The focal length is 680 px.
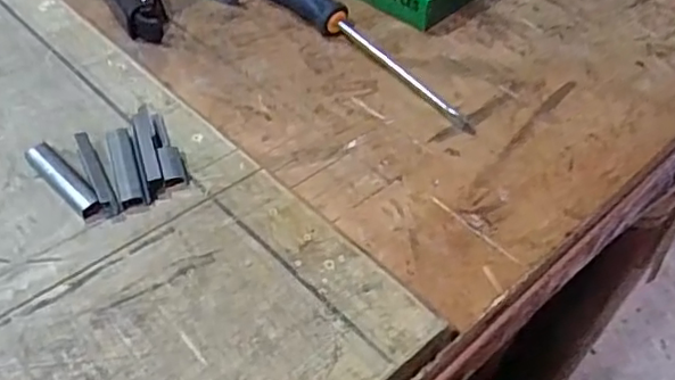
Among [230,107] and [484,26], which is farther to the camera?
[484,26]

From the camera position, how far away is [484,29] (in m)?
0.537

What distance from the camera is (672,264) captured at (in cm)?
146.3

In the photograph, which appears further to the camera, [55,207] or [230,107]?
[230,107]

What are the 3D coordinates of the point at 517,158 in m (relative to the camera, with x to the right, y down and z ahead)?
(0.112, -0.020, 0.429)

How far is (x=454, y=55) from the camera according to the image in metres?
0.506

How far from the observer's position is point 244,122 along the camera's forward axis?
42.2cm

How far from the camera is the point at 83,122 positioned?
37.6 centimetres

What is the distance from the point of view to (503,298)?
1.148 ft

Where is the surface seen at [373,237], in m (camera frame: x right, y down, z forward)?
(0.019, 0.025, 0.366)

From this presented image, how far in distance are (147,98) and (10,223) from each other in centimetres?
11.2

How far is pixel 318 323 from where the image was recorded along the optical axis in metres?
0.298

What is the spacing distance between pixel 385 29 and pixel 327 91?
95mm

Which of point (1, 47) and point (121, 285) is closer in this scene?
point (121, 285)

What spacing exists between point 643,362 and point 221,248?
120.4cm

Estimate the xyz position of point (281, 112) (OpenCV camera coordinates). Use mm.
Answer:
(-36, -50, 434)

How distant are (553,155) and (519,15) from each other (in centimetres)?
17.6

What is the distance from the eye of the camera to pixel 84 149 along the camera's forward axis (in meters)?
0.349

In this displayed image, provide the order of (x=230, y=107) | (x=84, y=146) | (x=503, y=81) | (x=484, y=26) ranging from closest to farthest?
(x=84, y=146) → (x=230, y=107) → (x=503, y=81) → (x=484, y=26)

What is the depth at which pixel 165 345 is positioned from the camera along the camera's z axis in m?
0.282

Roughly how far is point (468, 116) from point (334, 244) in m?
0.167

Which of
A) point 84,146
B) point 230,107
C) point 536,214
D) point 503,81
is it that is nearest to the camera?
point 84,146

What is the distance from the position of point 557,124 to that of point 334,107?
150mm
